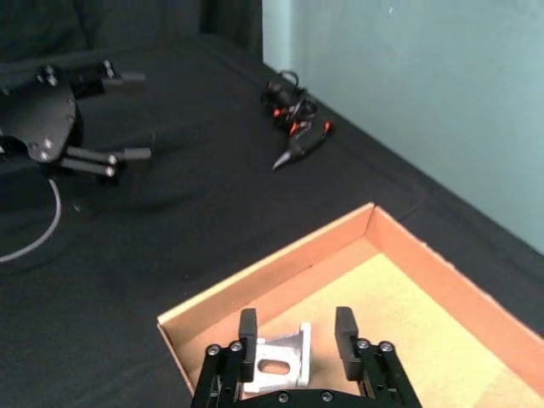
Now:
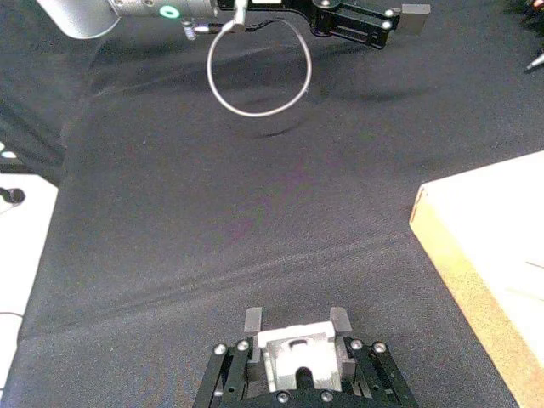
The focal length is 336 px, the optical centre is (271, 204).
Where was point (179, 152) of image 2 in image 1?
out of view
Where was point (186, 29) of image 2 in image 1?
out of view
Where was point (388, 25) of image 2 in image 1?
[112, 172]
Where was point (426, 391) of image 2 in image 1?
out of view
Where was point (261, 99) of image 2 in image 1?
[25, 226]
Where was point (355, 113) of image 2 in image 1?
[126, 229]
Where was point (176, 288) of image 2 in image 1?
out of view
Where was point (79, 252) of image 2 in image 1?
out of view
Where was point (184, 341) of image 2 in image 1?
out of view
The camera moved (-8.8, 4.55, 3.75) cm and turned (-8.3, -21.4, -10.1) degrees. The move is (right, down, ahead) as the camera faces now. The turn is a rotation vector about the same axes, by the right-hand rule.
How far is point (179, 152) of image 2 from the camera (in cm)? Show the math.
In image 1: out of view, so can't triangulate
Depth by eye: about 30.1 cm
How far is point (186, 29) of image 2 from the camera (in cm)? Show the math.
In image 1: out of view, so can't triangulate
Depth by eye: about 28.9 cm
